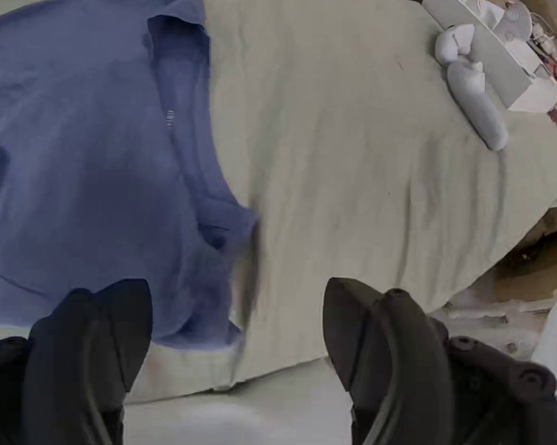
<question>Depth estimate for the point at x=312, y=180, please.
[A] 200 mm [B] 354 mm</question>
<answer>[A] 200 mm</answer>
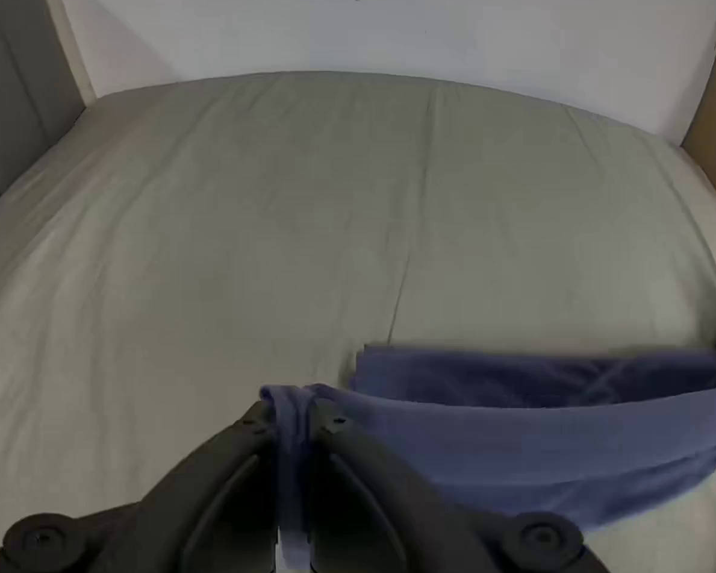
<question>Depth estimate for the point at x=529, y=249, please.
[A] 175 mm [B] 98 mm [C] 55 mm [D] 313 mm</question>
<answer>[D] 313 mm</answer>
